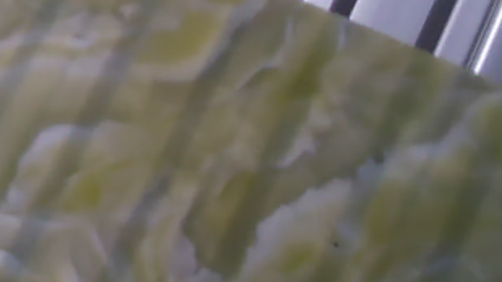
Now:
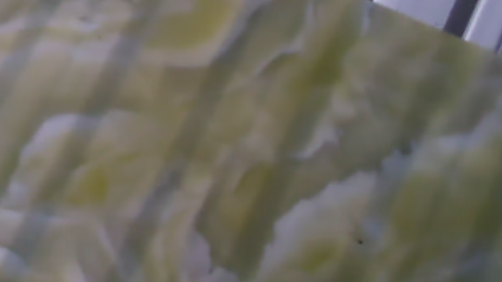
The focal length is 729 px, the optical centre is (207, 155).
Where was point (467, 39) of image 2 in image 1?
[436, 55]
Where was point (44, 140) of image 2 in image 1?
[41, 149]
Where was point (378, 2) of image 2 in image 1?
[353, 20]
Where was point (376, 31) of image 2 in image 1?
[351, 47]
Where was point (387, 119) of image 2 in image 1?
[362, 129]
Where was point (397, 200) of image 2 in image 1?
[371, 205]
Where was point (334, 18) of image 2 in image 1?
[312, 35]
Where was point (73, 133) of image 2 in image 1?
[68, 143]
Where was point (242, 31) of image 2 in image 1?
[226, 47]
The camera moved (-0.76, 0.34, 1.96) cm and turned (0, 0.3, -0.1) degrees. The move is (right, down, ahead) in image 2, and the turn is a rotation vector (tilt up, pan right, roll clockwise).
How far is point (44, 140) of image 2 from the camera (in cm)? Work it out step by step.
In image 1: (41, 149)
Lens distortion: small
Corrected for the turn = (41, 149) rotated by (0, -0.3, 0.1) degrees = (37, 149)
Parallax in y = 149 − 140 = 9 px, too small to triangulate
Depth by eye ≈ 29.6 cm
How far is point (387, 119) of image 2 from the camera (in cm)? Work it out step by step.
In image 1: (362, 129)
Lens distortion: small
Corrected for the turn = (362, 129) rotated by (0, -0.3, 0.1) degrees = (358, 129)
Parallax in x = 358 − 387 = -29 px
Pixels from centre = 358 − 207 = 151 px
Depth = (focal length × move right − pixels from centre × move ahead) ÷ parallax = (729 × (-0.76) − 151 × 1.96) ÷ (-29) = (-554.04 − 295.96) ÷ (-29) = -850 ÷ (-29) = 29.3 cm
